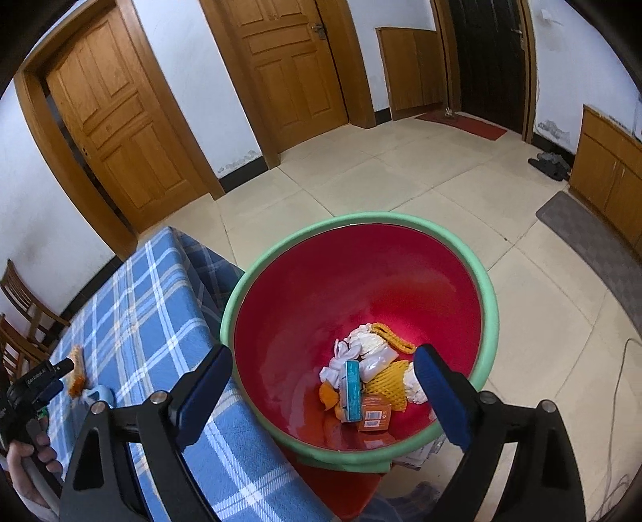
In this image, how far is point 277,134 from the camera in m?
1.686

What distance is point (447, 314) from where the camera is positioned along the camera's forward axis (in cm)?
25.8

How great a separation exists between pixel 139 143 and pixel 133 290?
172.5 centimetres

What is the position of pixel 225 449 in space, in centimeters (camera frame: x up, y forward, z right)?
(-11.5, 12.9, -6.5)

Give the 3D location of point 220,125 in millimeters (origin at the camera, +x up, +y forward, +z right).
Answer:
(990, 1265, -651)

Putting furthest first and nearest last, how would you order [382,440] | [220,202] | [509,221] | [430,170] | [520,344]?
[220,202], [430,170], [509,221], [520,344], [382,440]

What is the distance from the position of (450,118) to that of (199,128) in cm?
204.9

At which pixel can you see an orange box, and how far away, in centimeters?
(375, 418), 29.9 centimeters

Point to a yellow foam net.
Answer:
(391, 380)

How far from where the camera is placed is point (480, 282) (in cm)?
16.3

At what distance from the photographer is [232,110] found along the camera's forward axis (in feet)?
4.039

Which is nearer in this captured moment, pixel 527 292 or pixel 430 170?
pixel 527 292

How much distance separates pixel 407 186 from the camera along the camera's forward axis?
116.0 centimetres

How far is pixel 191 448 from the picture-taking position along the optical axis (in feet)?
0.432

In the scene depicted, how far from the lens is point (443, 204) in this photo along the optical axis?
3.338 feet

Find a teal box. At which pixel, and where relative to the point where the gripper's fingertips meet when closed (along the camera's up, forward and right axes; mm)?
(352,384), offset (-110, 193, 42)

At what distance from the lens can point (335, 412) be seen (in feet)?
1.128

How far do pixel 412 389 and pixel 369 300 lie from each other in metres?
0.154

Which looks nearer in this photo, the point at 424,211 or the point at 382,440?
the point at 382,440

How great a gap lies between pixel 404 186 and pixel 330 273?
105.0cm
